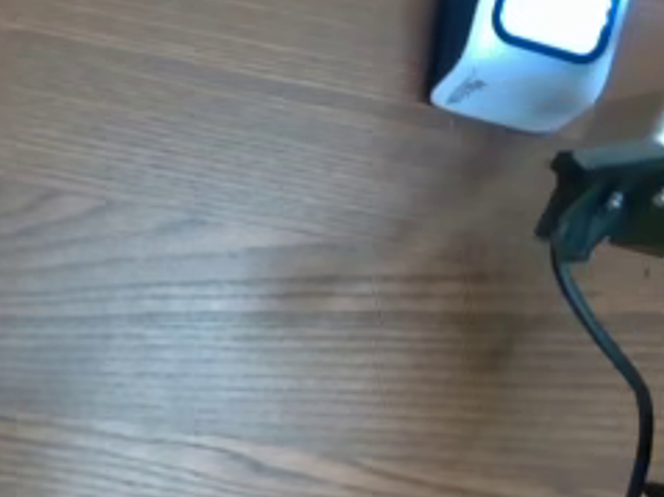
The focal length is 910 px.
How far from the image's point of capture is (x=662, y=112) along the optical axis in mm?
335

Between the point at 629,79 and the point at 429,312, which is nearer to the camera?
the point at 429,312

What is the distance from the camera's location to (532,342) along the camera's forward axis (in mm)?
572

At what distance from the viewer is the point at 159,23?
0.52 meters

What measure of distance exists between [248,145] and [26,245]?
0.14 m

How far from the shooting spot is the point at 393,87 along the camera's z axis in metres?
0.57

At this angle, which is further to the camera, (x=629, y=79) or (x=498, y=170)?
(x=629, y=79)

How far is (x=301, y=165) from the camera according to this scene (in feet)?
1.77

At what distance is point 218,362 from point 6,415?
0.12 meters

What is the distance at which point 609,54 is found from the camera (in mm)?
542

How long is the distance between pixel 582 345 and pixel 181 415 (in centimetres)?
25.3

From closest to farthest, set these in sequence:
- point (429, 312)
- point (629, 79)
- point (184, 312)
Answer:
point (184, 312) → point (429, 312) → point (629, 79)

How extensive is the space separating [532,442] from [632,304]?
0.11 meters

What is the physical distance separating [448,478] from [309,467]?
0.276 ft

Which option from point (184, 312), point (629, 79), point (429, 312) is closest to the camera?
point (184, 312)

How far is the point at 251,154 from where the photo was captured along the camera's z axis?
0.53 m

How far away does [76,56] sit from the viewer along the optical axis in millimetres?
500

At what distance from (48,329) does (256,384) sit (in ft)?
0.39

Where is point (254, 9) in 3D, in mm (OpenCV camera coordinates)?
(-49, -146, 544)

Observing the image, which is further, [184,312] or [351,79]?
[351,79]

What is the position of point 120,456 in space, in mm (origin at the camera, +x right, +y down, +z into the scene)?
(-114, 112, 477)

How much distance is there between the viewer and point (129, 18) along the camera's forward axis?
515 mm

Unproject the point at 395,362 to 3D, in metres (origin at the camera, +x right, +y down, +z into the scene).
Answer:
(0.034, 0.066, 0.539)
